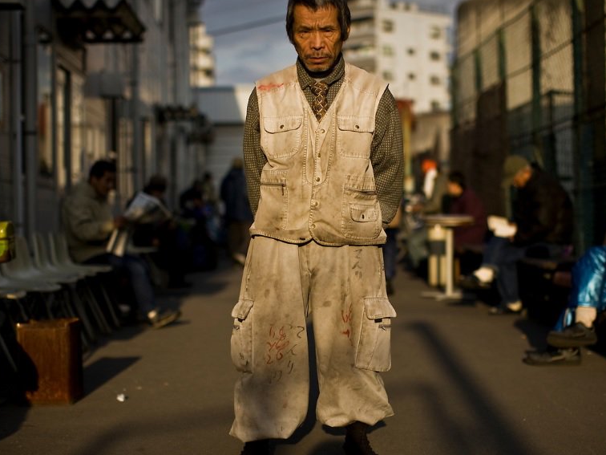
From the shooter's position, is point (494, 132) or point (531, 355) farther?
point (494, 132)

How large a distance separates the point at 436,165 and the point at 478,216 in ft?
10.1

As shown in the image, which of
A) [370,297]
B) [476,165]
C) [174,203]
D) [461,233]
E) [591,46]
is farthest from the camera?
[174,203]

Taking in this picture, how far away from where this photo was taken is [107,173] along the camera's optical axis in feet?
30.1

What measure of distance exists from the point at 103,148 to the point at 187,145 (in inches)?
661

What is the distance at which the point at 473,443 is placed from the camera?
4.66 metres

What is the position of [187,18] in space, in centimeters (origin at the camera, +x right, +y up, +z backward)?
(-419, 754, -3315)

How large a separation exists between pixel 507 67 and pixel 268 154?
37.8 feet

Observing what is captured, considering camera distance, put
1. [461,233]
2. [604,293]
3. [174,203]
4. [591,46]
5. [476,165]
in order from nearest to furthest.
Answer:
1. [604,293]
2. [591,46]
3. [461,233]
4. [476,165]
5. [174,203]

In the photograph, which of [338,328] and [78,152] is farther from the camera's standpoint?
[78,152]

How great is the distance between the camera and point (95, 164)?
9.15 m

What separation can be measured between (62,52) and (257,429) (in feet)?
33.4

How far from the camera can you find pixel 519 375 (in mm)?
6502

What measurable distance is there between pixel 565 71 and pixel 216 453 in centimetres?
837

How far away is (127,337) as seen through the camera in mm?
8718

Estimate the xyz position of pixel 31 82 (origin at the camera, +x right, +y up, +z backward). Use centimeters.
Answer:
(-320, 171, -1086)

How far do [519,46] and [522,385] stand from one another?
911cm

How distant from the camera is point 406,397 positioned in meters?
5.81

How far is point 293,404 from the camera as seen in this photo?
4.10m

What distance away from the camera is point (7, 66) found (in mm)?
10251

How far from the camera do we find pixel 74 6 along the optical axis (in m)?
12.4

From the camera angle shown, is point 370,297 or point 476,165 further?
point 476,165

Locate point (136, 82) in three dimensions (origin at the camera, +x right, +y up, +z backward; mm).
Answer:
(-3505, 3059, -19331)
